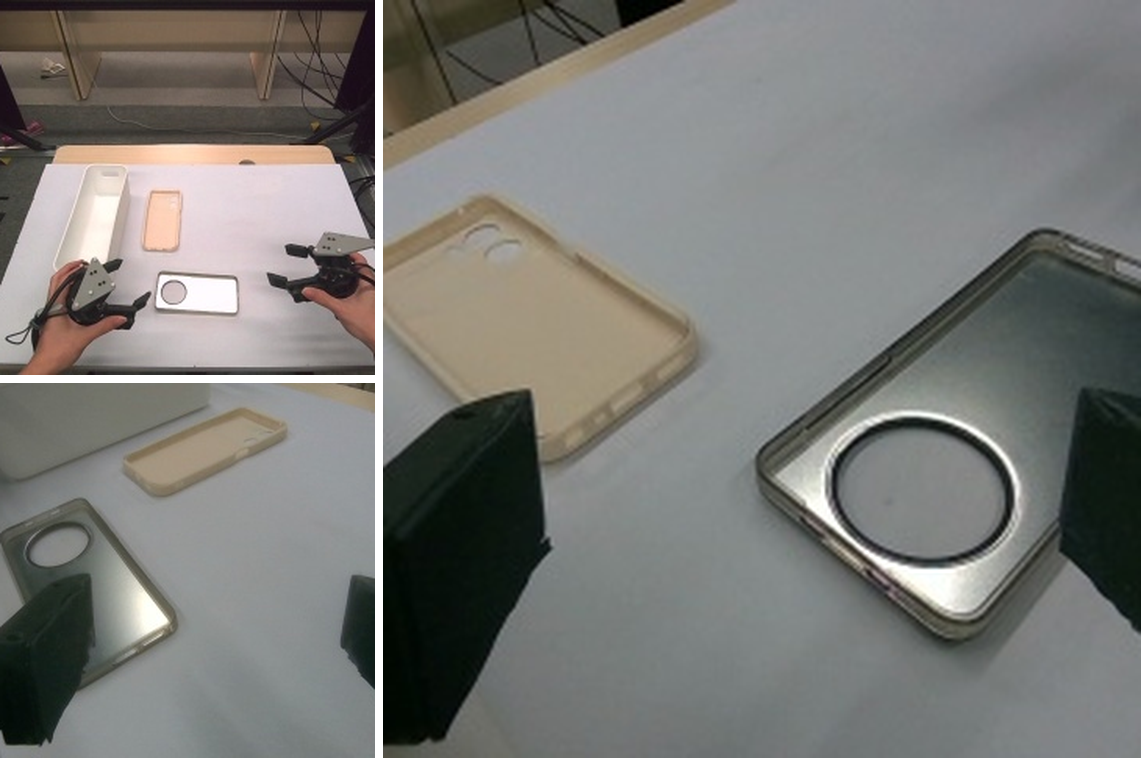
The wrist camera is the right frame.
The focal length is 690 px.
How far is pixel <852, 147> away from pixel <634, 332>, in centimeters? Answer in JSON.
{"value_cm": 17}
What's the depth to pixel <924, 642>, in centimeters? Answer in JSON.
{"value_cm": 18}
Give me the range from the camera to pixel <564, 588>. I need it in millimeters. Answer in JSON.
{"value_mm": 197}
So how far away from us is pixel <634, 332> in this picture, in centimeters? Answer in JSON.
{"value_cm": 27}
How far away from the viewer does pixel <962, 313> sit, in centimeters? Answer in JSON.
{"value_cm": 27}
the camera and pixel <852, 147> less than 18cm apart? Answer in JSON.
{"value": false}
